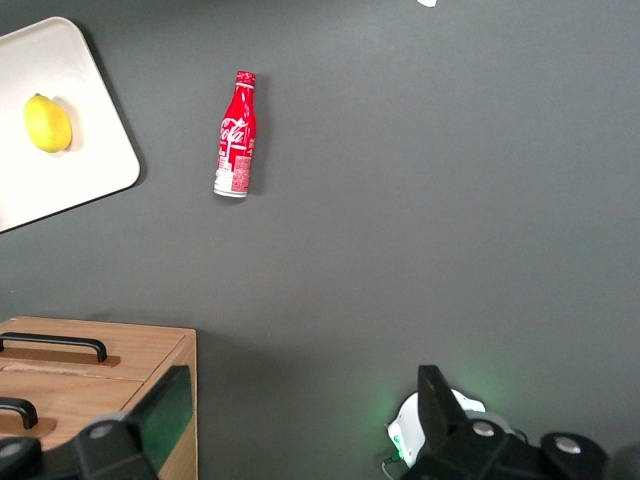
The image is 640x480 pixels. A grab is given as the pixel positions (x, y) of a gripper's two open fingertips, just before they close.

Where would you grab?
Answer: [[217, 131], [261, 139]]

